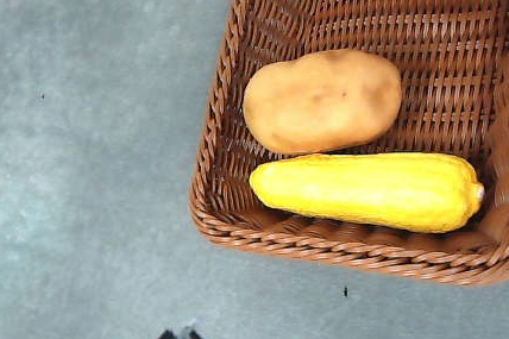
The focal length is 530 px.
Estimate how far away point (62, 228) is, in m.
0.468
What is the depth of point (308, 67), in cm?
30.6
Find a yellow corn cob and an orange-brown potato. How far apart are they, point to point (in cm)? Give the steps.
Yellow corn cob: at (413, 192), depth ≈ 28.4 cm
Orange-brown potato: at (328, 100), depth ≈ 29.9 cm
Gap in the image plane ≈ 6.6 cm
Depth gap = 29.9 − 28.4 = 1.5 cm
Total distance = √(gap in the image plane² + depth gap²) = √(6.6² + 1.5²) = 6.8 cm
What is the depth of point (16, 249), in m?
0.491
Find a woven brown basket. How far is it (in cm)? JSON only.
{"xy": [475, 52], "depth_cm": 32.4}
